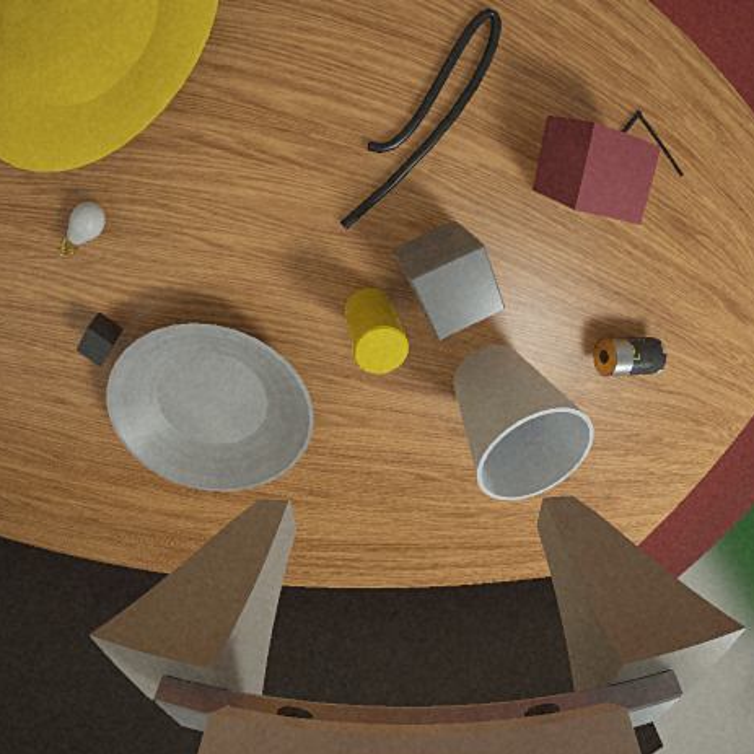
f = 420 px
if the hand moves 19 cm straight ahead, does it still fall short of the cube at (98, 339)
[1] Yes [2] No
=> 2
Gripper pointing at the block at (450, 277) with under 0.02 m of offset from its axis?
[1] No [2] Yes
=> 1
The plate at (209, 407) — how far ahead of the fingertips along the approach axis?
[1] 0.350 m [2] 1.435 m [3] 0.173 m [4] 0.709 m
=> 3
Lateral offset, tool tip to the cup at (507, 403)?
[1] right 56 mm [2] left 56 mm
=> 1
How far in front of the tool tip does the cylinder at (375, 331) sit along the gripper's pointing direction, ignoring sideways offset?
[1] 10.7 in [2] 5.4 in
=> 2
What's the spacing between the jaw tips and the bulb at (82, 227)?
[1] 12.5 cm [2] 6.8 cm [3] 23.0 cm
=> 3
